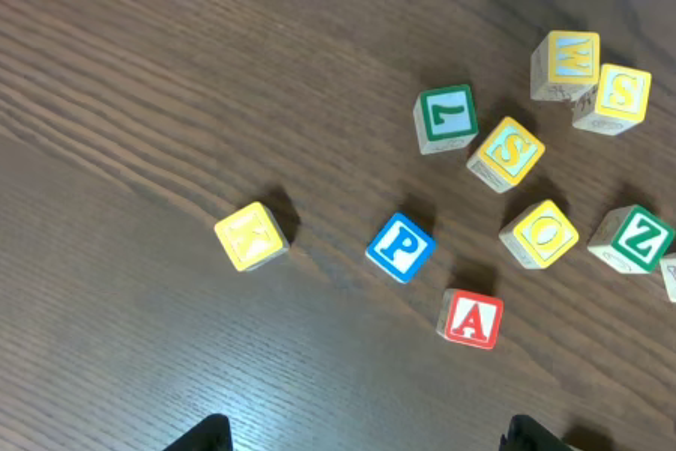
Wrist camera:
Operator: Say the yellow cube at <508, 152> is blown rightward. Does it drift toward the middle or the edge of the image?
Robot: The edge
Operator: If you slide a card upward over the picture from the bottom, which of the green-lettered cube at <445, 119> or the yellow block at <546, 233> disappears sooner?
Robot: The yellow block
